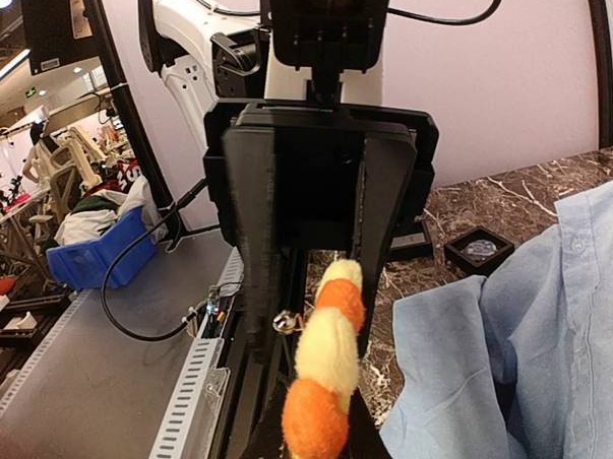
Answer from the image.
* **L/R offset to the garment at column 556, row 326:** right by 6.7 inches
* **axial distance tip to the garment at column 556, row 326:** 3.3 inches
